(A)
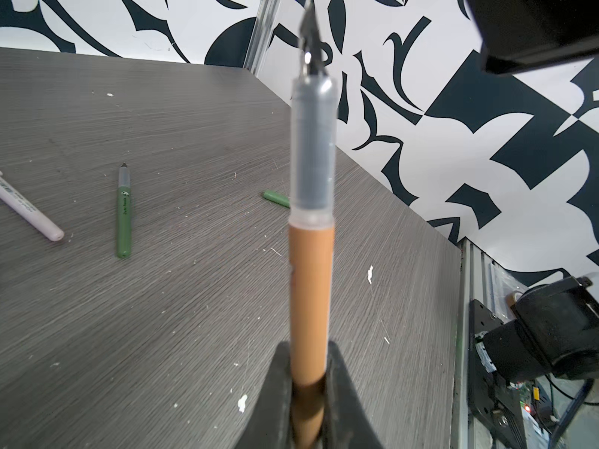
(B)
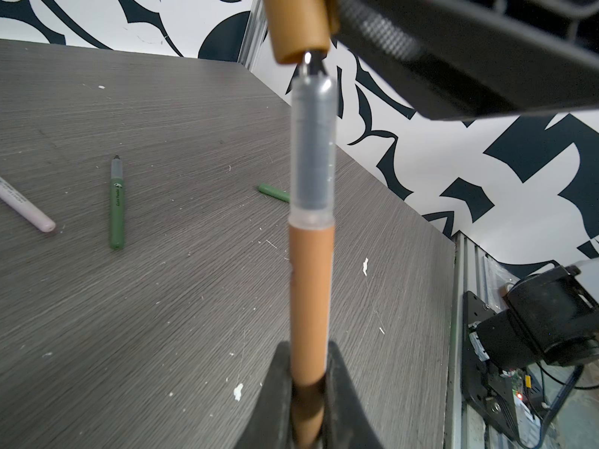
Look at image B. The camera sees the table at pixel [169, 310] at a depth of 223 mm.
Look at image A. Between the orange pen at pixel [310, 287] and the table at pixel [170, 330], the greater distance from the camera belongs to the table.
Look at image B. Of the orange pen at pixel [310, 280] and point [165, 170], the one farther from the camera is point [165, 170].
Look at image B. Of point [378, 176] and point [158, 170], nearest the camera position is point [158, 170].
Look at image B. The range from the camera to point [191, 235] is 280 mm.
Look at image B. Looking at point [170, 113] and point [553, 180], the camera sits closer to point [170, 113].
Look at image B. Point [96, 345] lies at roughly 187 mm from the camera.
